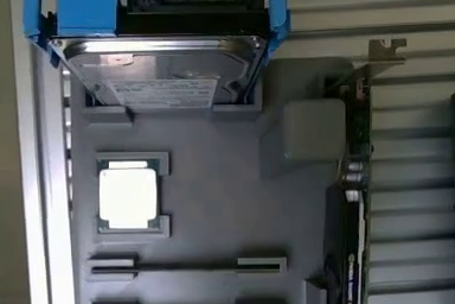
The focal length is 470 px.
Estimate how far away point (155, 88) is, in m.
0.274
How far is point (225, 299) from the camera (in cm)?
35.2
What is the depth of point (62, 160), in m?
0.361
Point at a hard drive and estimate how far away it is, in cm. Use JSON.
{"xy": [143, 52], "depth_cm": 21.5}
